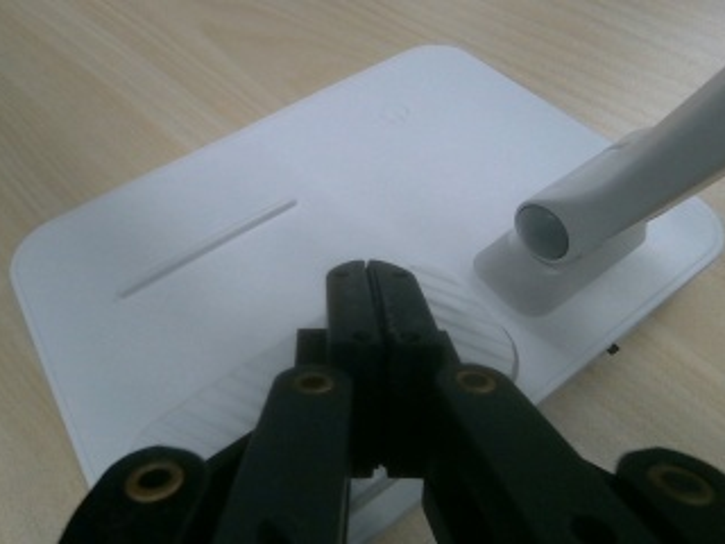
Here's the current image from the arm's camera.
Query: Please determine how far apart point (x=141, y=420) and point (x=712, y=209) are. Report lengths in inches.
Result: Best guess: 7.1 in.
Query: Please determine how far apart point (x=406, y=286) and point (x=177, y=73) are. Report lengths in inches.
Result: Best guess: 6.1 in.
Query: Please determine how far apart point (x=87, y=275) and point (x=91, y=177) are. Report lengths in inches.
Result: Best guess: 1.9 in.
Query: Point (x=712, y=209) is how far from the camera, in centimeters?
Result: Looks like 16.8 cm.
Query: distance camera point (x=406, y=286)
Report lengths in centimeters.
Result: Estimated at 9.8 cm.
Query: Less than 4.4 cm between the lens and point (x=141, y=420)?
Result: no
